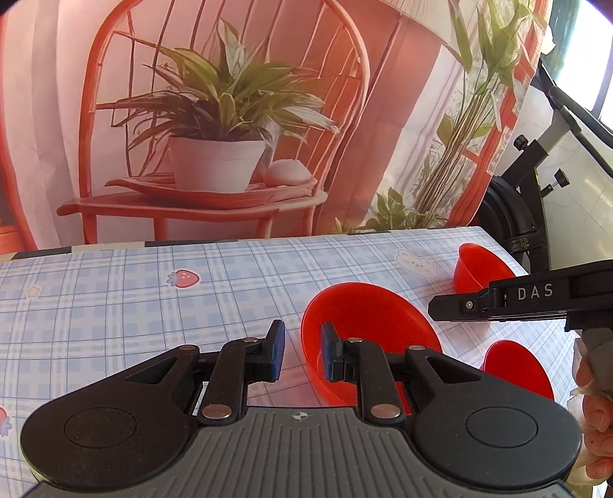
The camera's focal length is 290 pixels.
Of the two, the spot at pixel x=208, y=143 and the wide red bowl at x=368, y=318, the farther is the spot at pixel x=208, y=143.
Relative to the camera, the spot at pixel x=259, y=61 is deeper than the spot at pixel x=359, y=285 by 71 millimeters.
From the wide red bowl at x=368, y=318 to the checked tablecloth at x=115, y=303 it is 218 millimeters.
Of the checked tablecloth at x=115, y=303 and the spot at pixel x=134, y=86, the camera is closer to the checked tablecloth at x=115, y=303.
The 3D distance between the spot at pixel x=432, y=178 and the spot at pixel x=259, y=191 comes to 405 millimeters.
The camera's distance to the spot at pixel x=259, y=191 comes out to 443 millimeters.
